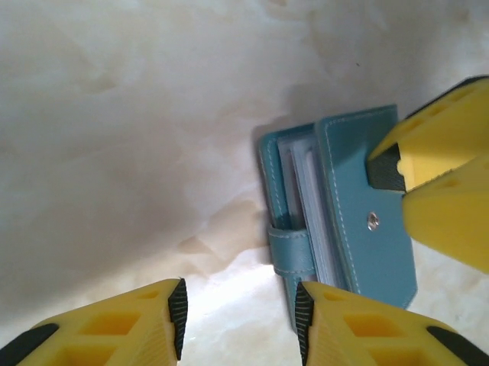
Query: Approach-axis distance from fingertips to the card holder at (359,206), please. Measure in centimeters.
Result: approx. 4.7 centimeters
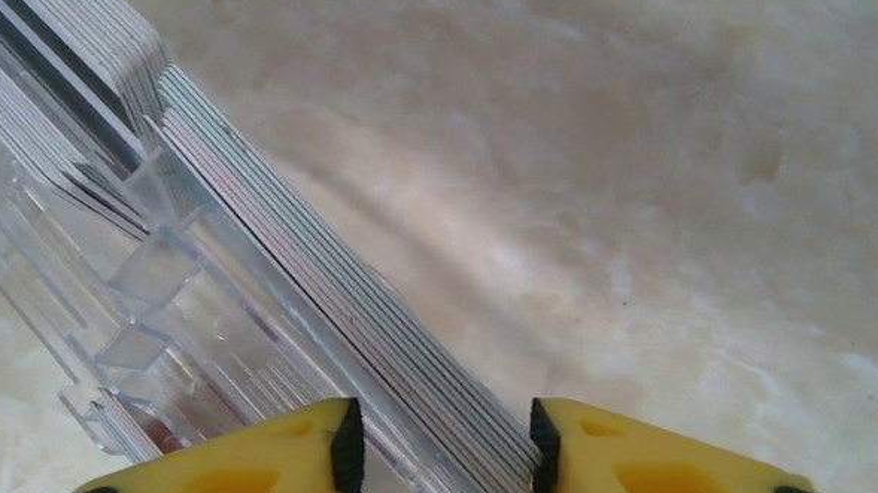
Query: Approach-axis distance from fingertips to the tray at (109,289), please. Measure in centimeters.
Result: approx. 10.8 centimeters
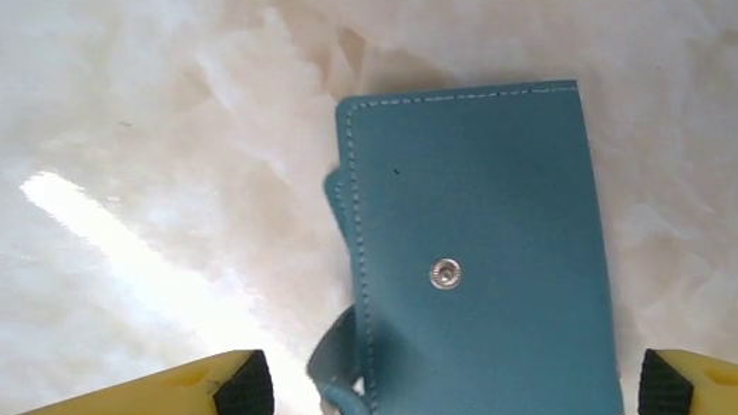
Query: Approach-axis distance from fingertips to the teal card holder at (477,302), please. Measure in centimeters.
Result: approx. 5.9 centimeters
